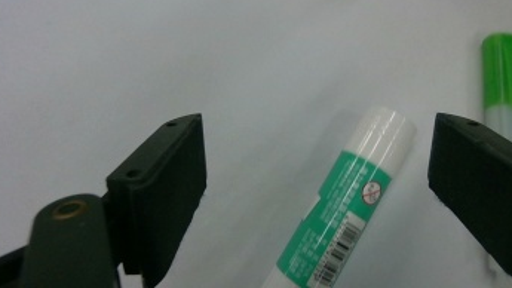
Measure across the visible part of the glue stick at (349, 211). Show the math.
Actual span ≈ 2.3 cm
Edge pixels: (318, 193), (367, 221)
Span in pixels = sqrt((367 - 318)^2 + (221 - 193)^2) = 56 px
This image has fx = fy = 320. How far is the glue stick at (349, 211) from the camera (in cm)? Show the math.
Distance from the camera = focal length * actual span / span in pixels = 320 * 2.3 / 56 = 13.1 cm
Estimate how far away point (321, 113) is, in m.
0.17
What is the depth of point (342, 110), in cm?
16.8
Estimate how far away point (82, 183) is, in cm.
16.0
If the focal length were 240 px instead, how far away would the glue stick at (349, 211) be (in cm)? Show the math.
Distance from the camera = focal length * actual span / span in pixels = 240 * 2.3 / 56 = 9.9 cm
